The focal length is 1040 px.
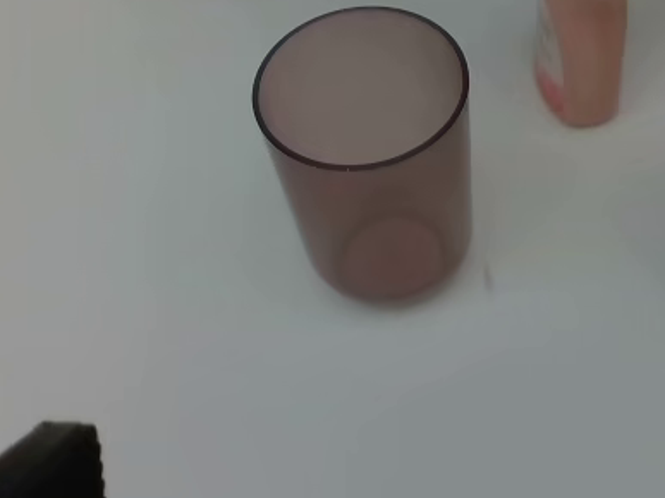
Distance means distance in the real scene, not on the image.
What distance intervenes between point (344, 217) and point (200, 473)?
11.0 centimetres

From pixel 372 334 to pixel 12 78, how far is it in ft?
0.710

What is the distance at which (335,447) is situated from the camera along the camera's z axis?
0.384m

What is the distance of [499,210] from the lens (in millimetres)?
431

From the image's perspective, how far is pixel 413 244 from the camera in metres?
0.371

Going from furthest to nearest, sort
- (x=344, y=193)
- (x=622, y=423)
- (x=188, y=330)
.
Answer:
1. (x=188, y=330)
2. (x=622, y=423)
3. (x=344, y=193)

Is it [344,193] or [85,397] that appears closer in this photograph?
[344,193]

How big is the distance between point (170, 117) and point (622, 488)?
0.817 ft

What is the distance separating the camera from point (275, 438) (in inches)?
15.28

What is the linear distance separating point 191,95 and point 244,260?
0.308 feet

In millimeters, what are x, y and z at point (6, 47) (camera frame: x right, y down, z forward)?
(-154, -96, 505)

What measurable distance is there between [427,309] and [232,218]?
0.092 m

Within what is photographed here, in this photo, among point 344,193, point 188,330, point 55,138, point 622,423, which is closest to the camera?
point 344,193

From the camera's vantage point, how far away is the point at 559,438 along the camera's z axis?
0.377 meters

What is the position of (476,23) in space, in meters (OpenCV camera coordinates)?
(0.068, -0.107, 0.488)

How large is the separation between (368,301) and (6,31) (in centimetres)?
23.2

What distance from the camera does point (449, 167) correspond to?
1.131ft

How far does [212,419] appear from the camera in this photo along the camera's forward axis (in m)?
0.395

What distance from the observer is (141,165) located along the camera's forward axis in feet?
1.509

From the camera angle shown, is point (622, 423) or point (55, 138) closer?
point (622, 423)

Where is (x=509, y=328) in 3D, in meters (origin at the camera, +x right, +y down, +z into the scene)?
(0.068, 0.031, 0.402)

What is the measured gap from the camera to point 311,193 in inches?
13.45
